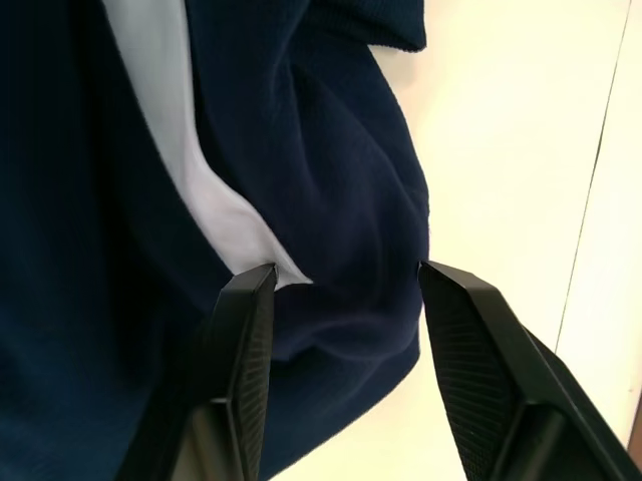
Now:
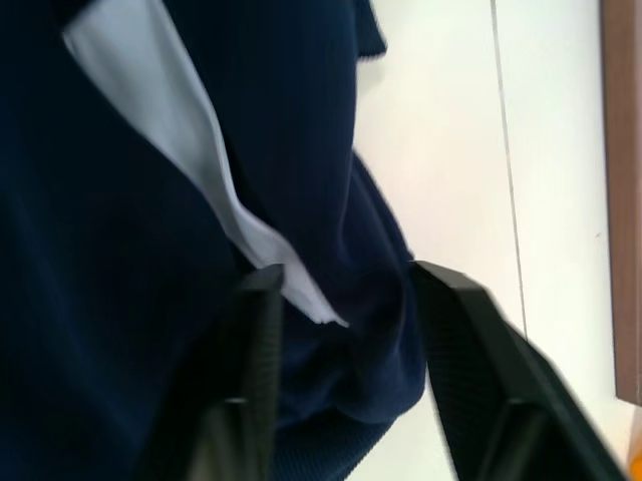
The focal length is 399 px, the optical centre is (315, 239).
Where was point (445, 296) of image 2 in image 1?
on the gripper
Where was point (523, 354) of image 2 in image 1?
on the gripper
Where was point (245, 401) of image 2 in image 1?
on the gripper
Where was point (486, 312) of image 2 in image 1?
on the gripper
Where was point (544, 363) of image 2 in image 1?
on the gripper
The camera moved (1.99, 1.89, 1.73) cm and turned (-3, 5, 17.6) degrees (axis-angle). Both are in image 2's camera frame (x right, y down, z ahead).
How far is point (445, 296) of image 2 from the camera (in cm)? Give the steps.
In image 1: it moves with the camera, so can't triangulate
Depth ≈ 7.4 cm
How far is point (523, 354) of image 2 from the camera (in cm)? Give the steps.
In image 1: it moves with the camera, so can't triangulate
Depth ≈ 5.9 cm
